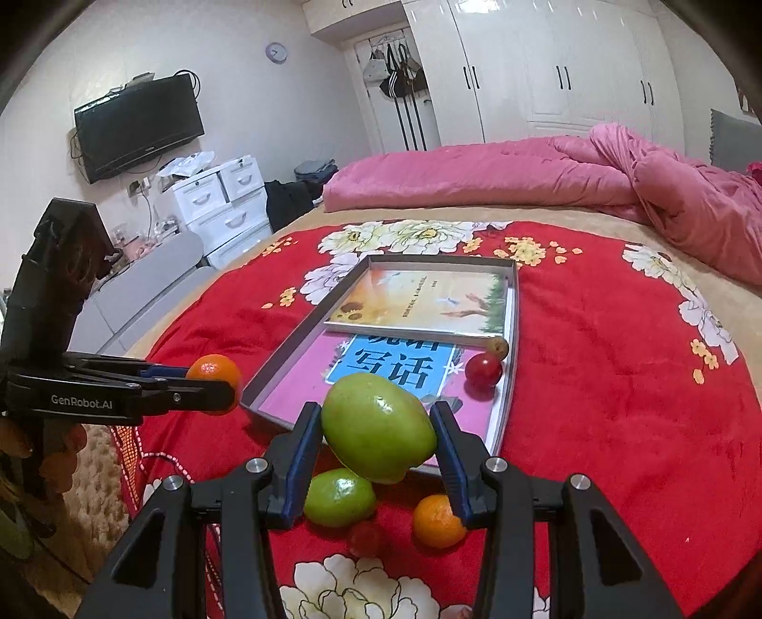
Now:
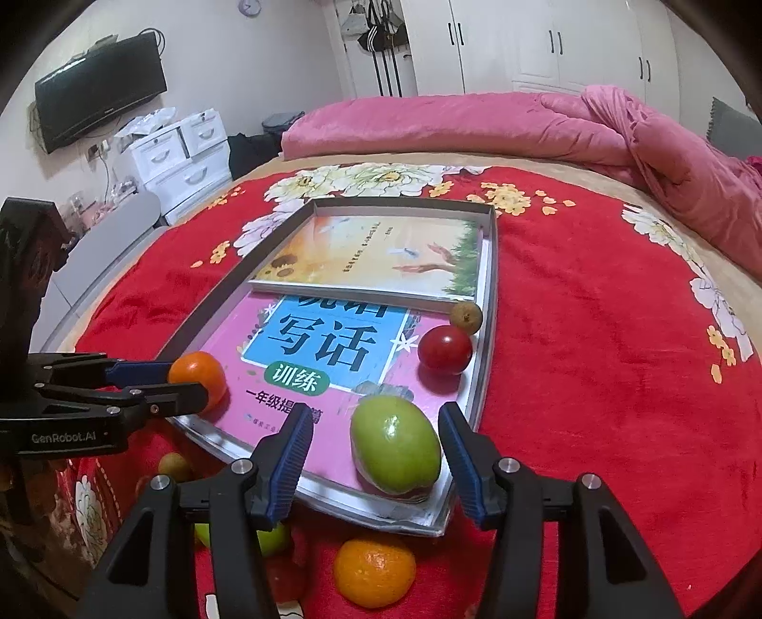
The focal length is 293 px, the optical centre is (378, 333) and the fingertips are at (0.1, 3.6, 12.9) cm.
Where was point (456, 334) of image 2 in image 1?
[491, 357]
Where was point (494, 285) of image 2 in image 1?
[516, 325]
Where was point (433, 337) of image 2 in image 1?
[474, 362]
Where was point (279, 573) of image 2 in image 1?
[366, 533]
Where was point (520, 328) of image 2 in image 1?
[536, 355]
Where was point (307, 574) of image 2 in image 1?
[387, 531]
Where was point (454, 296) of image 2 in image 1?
[488, 334]
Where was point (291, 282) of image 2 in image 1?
[362, 324]
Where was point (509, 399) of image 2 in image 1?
[529, 404]
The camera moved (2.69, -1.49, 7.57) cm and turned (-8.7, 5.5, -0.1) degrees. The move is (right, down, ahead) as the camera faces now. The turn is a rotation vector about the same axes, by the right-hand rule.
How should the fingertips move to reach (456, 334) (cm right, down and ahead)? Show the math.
In image 1: (491, 357)
Lens distortion: too large to triangulate
Estimated depth ≈ 16.5 cm
Right of the camera = (x - centre x) * depth / focal length = (456 - 378) * 16.5 / 293 = 4.4 cm
Down from the camera = (y - centre y) * depth / focal length = (334 - 333) * 16.5 / 293 = 0.1 cm
Offset = (right, down, depth) - fingertips = (4.4, 0.1, 16.5) - (0.1, 3.6, 12.9) = (4.3, -3.5, 3.6) cm
Between the fingers? no
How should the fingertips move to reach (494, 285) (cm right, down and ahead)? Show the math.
In image 1: (516, 325)
Lens distortion: small
With the camera's turn undone = (516, 325) rotated by (8.7, -5.5, 0.1) degrees = (485, 281)
Shift in x = 485 - 494 = -9 px, too small to triangulate
Estimated depth ≈ 18.9 cm
Right of the camera ≈ 8.0 cm
Down from the camera ≈ -3.3 cm
Offset = (right, down, depth) - fingertips = (8.0, -3.3, 18.9) - (0.1, 3.6, 12.9) = (7.9, -6.9, 6.0) cm
Between the fingers? no
